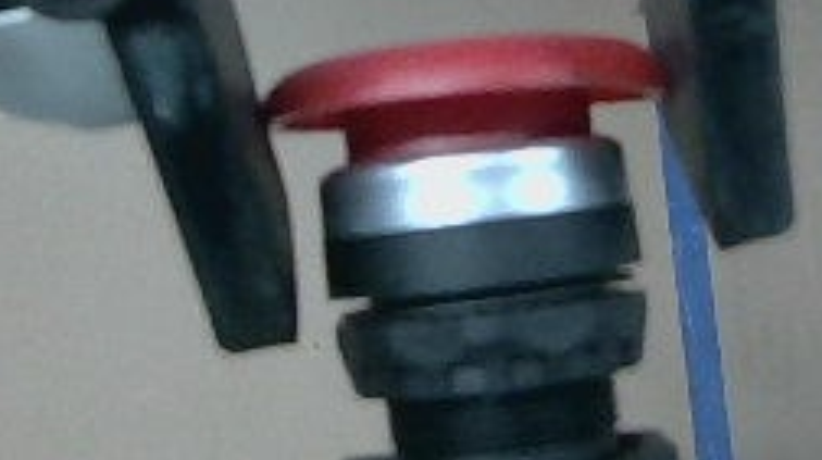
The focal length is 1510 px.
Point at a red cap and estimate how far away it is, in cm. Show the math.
Position in the image: (432, 96)
Opposite edges: (273, 118), (661, 69)
Size in pixels = sqrt((661 - 273)**2 + (118 - 69)**2) = 391 px
True size ~ 3.5 cm
Distance from the camera = focal length * true size / size in pixels = 1510 * 3.5 / 391 = 13.5 cm
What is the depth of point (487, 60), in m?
0.13
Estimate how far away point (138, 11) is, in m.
0.12
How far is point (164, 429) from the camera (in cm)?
43.4
